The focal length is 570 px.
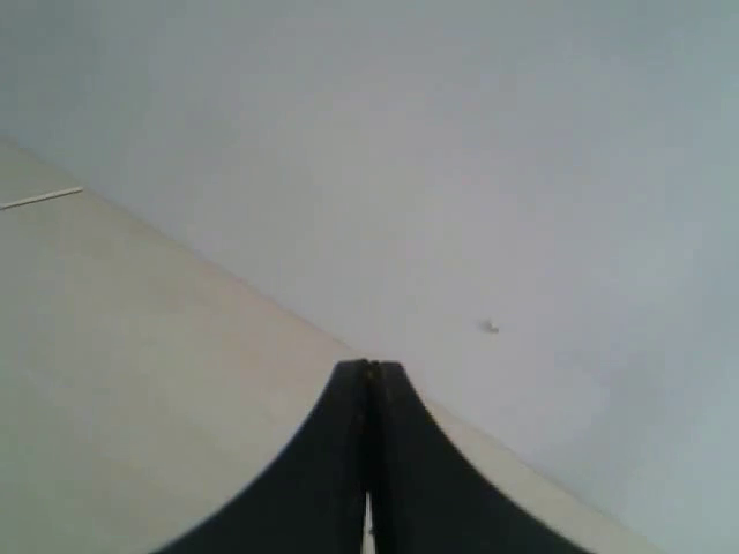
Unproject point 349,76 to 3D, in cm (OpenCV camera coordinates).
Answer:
(-2.0, -19.1, 62.6)

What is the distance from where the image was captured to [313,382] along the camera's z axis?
0.606 meters

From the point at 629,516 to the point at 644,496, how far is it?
35mm

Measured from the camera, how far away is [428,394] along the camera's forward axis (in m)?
0.725

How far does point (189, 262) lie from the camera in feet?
2.259

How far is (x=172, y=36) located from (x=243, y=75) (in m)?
0.088

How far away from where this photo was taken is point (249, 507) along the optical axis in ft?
0.220

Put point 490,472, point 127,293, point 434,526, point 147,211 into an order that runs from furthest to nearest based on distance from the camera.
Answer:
point 147,211
point 490,472
point 127,293
point 434,526

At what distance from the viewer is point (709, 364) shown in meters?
0.670

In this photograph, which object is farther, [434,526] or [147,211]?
[147,211]

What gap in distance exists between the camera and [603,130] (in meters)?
0.609

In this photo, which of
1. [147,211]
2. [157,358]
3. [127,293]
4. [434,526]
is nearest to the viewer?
[434,526]

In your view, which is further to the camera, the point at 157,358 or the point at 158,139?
the point at 158,139

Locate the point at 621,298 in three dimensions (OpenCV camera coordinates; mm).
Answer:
(293, 55, 660)

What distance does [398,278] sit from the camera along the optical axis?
68.7 cm

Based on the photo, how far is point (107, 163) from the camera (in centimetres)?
68.9

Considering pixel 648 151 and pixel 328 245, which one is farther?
pixel 328 245

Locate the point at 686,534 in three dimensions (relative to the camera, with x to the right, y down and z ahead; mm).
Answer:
(411, 366, 739)

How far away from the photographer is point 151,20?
0.634 meters

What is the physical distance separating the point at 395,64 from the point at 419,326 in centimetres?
30.9

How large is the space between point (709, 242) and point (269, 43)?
0.530 m

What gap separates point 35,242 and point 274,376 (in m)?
0.263

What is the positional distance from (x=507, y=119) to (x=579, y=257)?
17.9 centimetres
